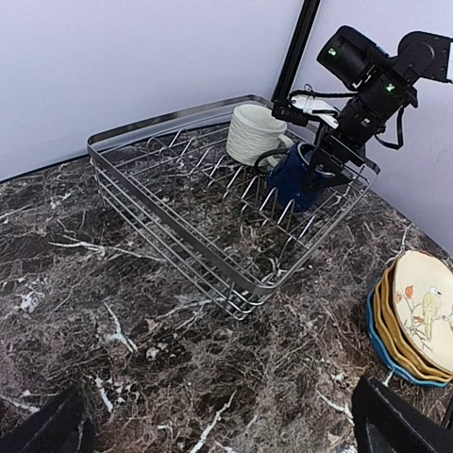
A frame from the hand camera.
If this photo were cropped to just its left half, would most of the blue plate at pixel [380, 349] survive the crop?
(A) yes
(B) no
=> B
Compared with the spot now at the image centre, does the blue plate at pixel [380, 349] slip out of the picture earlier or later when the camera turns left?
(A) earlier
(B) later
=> A
